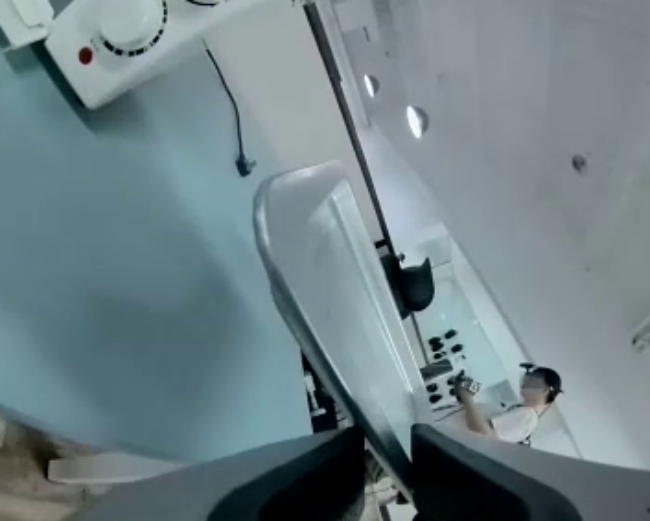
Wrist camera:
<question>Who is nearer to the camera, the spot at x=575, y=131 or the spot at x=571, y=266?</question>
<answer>spot at x=575, y=131</answer>
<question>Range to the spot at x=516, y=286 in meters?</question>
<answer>2.84</answer>
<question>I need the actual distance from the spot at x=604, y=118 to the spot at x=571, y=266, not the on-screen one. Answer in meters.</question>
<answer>1.82</answer>
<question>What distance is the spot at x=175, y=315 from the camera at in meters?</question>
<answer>0.25</answer>
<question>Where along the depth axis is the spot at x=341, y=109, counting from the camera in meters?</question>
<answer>0.80</answer>
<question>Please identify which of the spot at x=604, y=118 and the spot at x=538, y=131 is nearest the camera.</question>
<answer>spot at x=604, y=118</answer>
